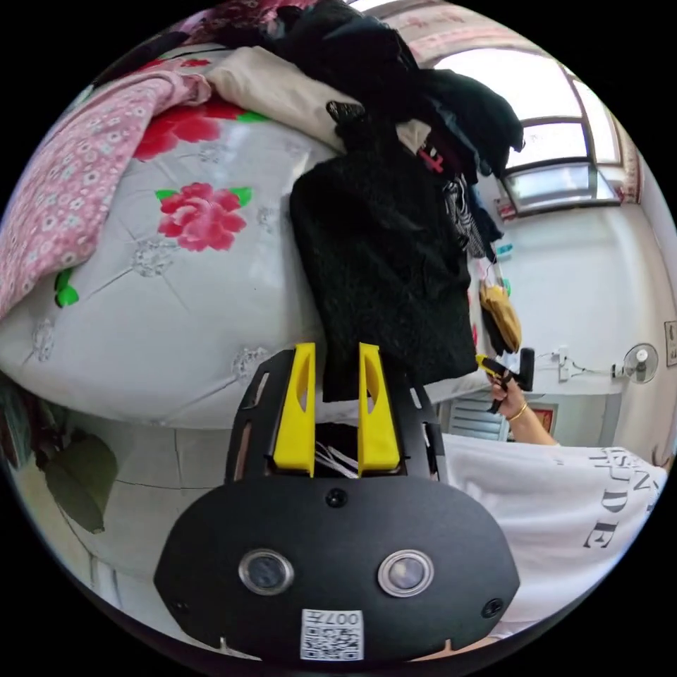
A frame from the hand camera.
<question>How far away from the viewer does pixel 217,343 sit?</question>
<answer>0.149 metres.</answer>
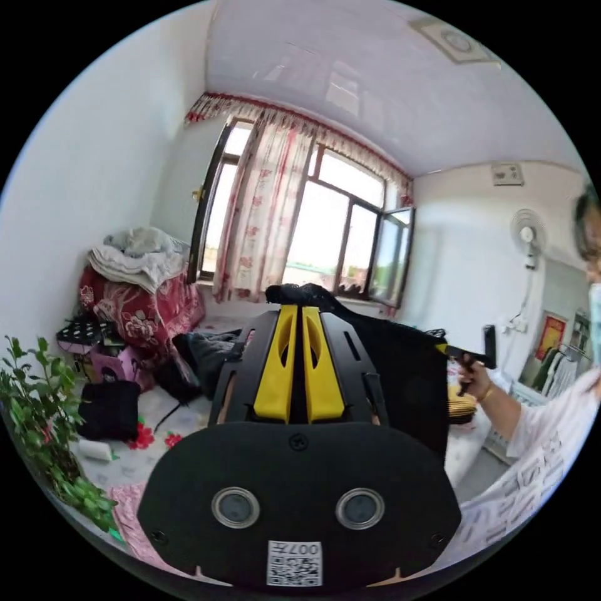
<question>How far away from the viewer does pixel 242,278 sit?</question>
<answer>1.811 metres.</answer>
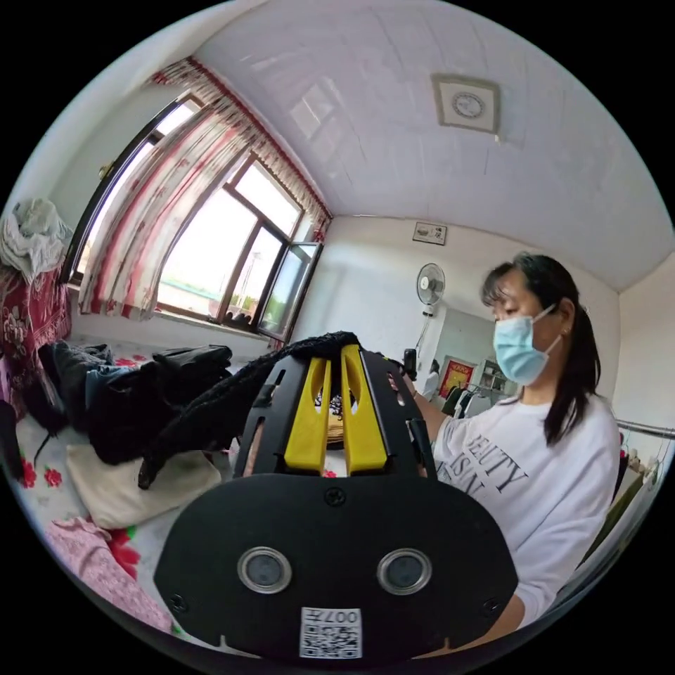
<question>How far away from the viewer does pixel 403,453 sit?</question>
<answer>0.063 metres.</answer>
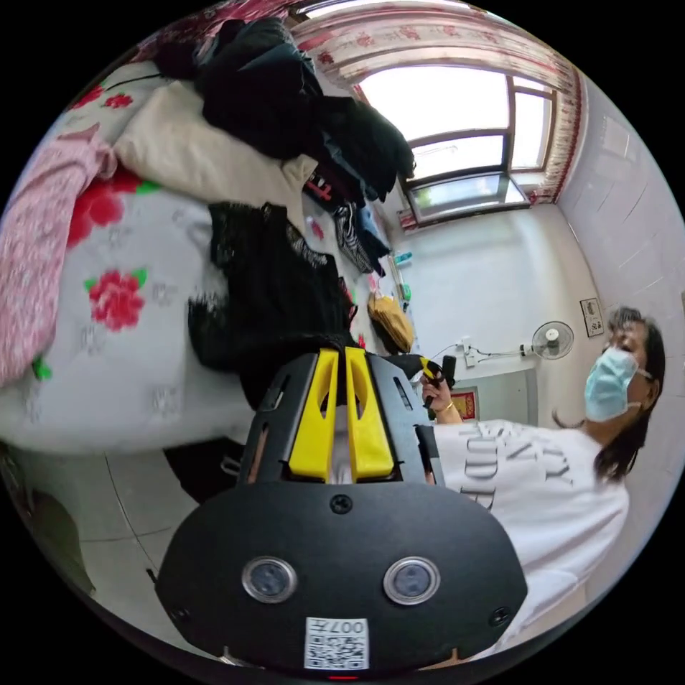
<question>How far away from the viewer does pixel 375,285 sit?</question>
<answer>1.268 metres.</answer>
